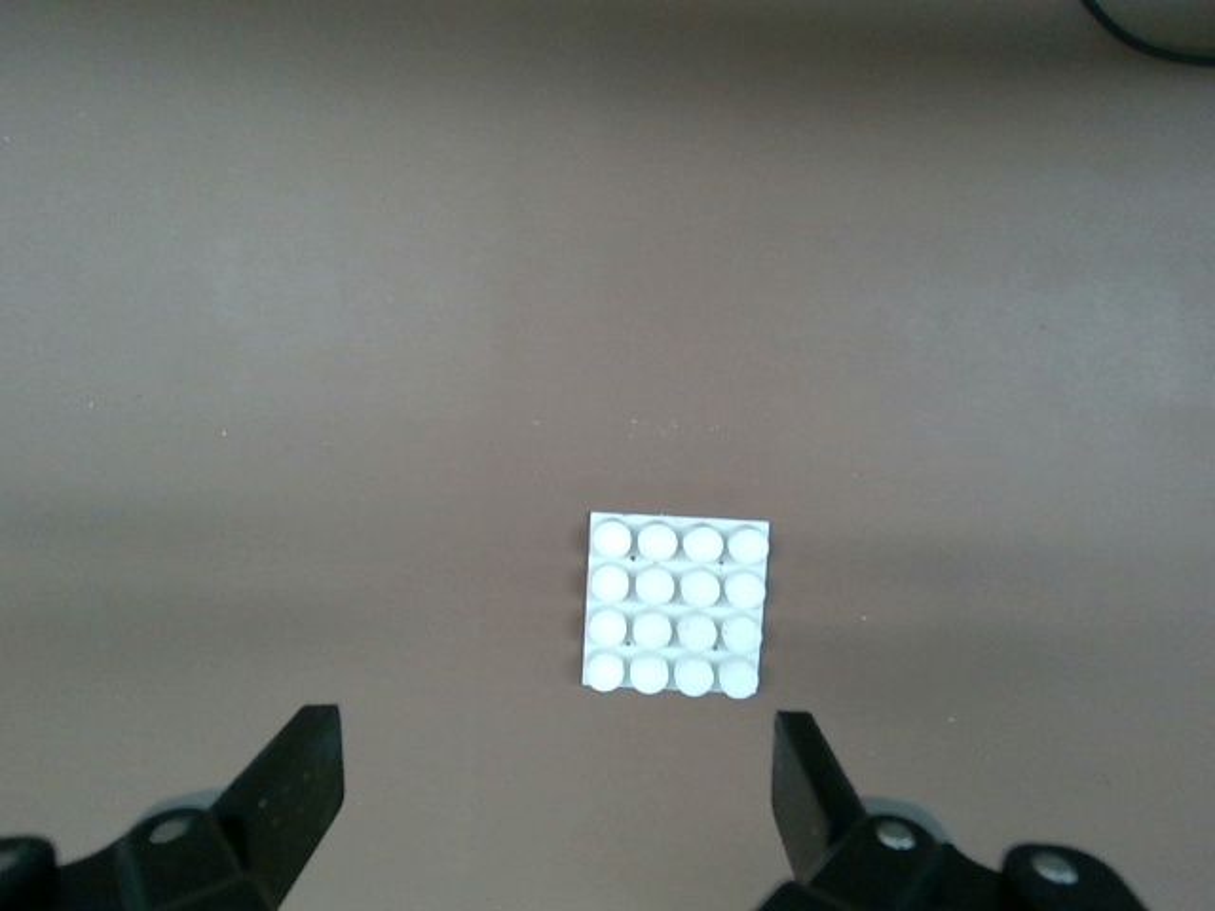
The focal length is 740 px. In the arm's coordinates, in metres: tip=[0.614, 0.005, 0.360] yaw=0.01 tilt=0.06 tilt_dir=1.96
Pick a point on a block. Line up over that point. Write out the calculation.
Block: at (676, 583)
Spot straight below the gripper: (603, 510)
Gap right in the picture ≈ 0.051 m
Gap up in the picture ≈ -0.053 m
Picture right, in the arm's axes = (cos(yaw), sin(yaw)) = (cos(0.01), sin(0.01)) = (1.000, 0.010)
Picture up, in the arm's axes = (-sin(yaw), cos(yaw)) = (-0.010, 1.000)
Move = gap right × picture right + gap up × picture up = 0.051 × (1.000, 0.010) + (-0.053) × (-0.010, 1.000) = (0.052, -0.052) m
New position = tip + move = (0.614, 0.005) + (0.052, -0.052) = (0.666, -0.047) m
Distance to move = √(0.052² + (-0.052)²) = 0.074 m
Lined up already (within 0.02 m)? 0.074 ≥ 0.02, so no
